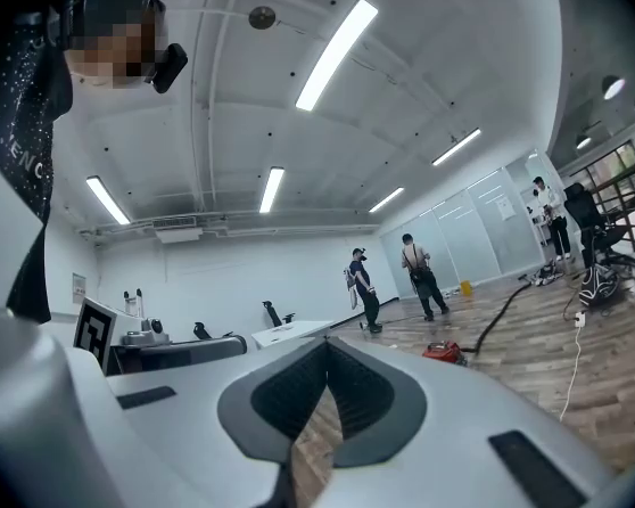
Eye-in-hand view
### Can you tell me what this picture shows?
It is a tilted wide-angle view of a bright white room with a wood-look floor, where a few people stand in the background and part of a pale device with dark jaws fills the foreground.

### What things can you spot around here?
I can see people, ceiling lights, glass panels, an office chair, a red object on the floor, a dark hose, a white cable and a black-and-white marker.

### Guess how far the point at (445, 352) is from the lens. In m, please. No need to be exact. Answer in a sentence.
Looking through the camera, the point at (445, 352) is about 0.8 m away.

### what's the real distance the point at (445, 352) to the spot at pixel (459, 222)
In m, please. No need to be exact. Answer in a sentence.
The straight-line distance between the point at (445, 352) and the spot at pixel (459, 222) is 4.6 m.

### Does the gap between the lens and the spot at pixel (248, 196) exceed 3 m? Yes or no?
Yes.

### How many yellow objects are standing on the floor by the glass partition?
There is one.

